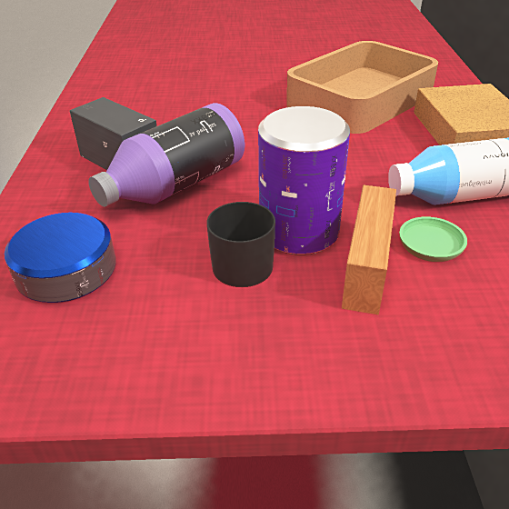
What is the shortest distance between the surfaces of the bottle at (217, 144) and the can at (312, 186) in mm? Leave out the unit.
76

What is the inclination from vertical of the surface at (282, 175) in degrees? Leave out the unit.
0

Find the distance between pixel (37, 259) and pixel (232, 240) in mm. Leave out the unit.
162

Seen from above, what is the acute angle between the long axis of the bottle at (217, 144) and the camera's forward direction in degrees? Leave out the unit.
45

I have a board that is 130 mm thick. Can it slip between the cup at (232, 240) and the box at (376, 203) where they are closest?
no

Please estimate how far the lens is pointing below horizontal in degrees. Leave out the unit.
40

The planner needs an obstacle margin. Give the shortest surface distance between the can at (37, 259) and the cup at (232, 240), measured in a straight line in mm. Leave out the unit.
82

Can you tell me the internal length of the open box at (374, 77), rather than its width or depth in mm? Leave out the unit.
164

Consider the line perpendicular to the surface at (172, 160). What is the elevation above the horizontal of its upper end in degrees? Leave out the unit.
30

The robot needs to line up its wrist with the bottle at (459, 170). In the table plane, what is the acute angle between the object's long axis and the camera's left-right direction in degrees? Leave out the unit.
11

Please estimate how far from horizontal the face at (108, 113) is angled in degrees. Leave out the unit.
0

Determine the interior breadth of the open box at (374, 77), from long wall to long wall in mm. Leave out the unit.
115

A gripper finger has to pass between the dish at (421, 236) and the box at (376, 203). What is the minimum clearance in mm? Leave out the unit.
9

